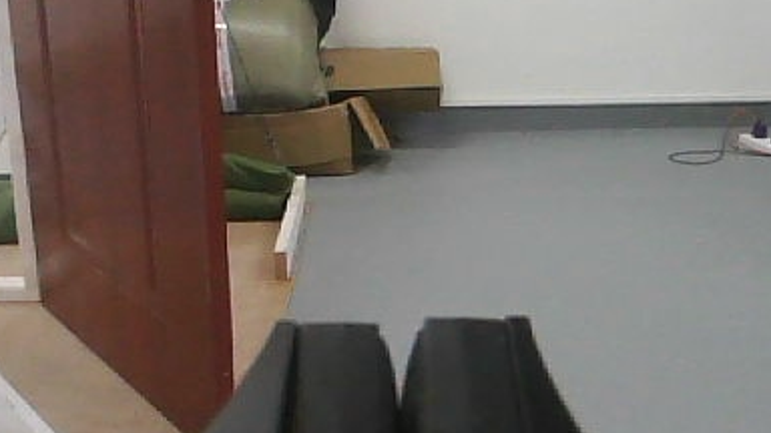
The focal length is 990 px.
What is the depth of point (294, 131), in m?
3.311
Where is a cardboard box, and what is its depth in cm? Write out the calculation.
Position in the image: (398, 79)
Opposite edges: (381, 49), (381, 115)
Apparent span = 115 - 49 = 66 px
Actual span ≈ 24.3 cm
Depth = focal length · actual span / apparent span = 990 · 24.3 / 66 = 364.5 cm
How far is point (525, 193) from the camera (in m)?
3.160
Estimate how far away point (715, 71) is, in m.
3.887
